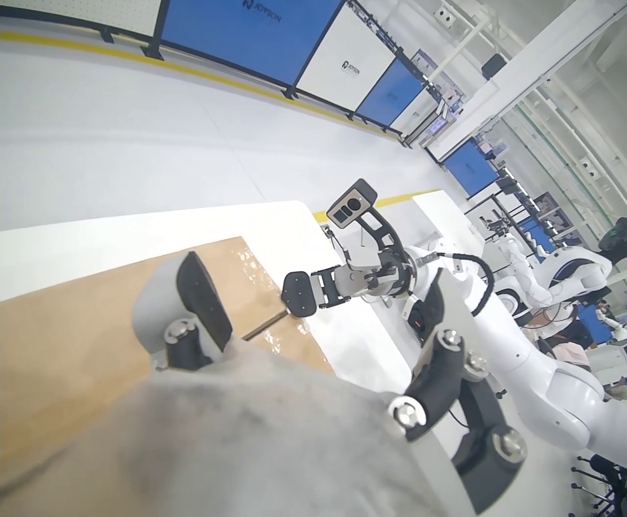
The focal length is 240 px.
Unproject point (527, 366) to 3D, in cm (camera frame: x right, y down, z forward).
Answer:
(33.4, 17.3, 35.4)

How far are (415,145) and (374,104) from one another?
8.427 feet

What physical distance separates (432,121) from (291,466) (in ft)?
21.994

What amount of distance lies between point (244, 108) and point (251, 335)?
96.34 inches

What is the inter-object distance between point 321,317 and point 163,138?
1540 mm

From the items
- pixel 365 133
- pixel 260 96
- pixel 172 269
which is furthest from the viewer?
pixel 365 133

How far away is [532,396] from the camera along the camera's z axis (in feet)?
1.161

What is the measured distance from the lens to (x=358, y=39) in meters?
2.600

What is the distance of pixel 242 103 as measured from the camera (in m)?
2.126

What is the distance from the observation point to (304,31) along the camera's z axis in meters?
2.204

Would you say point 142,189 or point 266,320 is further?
point 142,189

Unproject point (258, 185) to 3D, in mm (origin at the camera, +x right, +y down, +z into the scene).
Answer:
(-436, -537, 1688)

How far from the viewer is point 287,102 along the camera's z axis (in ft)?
8.945

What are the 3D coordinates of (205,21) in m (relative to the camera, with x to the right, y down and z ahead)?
(-0.904, -1.884, 1.711)

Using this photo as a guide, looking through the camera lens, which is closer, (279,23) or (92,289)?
(92,289)

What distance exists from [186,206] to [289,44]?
86.03 inches

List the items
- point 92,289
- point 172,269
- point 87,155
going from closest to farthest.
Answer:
point 172,269
point 92,289
point 87,155

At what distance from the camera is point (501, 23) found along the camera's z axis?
4.485m

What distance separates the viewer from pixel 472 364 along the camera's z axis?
2.83 inches

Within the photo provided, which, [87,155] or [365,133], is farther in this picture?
[365,133]

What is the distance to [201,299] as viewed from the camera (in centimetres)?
9.1

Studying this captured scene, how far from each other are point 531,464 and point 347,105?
503.8cm

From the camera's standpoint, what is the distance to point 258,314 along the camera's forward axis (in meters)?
0.268
